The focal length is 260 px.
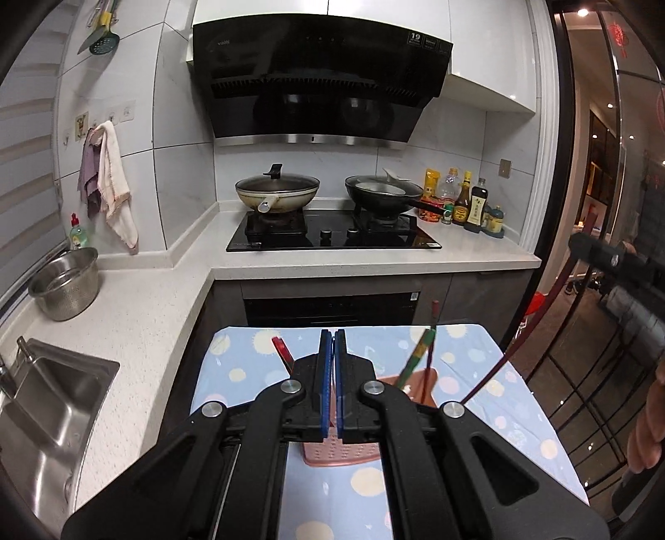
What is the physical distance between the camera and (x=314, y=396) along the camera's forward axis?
0.08m

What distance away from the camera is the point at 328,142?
104.3 cm

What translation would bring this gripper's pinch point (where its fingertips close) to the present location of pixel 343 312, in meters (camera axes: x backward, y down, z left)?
(-0.714, 0.110, -0.034)

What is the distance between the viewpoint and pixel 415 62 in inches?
25.10

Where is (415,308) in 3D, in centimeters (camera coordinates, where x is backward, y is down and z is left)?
(-88.8, 13.9, -30.0)

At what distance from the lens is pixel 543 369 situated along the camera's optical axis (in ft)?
4.13

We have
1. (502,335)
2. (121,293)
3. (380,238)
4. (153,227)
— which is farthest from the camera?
(502,335)

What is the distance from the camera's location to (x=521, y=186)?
94.4 cm

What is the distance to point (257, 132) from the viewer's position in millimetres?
953

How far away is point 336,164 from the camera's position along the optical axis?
115.2 cm

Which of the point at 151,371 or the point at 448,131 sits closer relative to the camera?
the point at 151,371

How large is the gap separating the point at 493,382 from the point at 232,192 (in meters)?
1.26

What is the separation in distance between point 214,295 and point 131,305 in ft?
0.90

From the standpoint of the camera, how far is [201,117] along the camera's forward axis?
795 mm

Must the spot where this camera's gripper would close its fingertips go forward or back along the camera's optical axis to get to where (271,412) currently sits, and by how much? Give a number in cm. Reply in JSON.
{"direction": "back", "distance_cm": 6.6}

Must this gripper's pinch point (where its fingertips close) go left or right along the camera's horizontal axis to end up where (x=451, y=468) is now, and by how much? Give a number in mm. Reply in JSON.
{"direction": "right", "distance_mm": 32}

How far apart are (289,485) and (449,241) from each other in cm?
98.8

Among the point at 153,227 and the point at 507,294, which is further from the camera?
the point at 507,294

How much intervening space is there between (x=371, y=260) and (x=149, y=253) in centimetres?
68.7

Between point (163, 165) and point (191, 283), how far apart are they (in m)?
0.35

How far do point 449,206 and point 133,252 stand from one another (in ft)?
4.37

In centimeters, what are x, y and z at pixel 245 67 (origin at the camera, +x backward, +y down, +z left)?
(-61.5, -67.5, 29.1)

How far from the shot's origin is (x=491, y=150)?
3.681ft

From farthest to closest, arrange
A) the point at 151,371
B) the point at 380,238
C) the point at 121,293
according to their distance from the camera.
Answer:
the point at 380,238, the point at 121,293, the point at 151,371

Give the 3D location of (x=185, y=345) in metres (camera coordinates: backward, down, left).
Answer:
(-0.454, 0.160, 0.310)

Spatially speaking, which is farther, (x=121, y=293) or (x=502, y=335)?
(x=502, y=335)

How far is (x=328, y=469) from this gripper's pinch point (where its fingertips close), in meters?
0.31
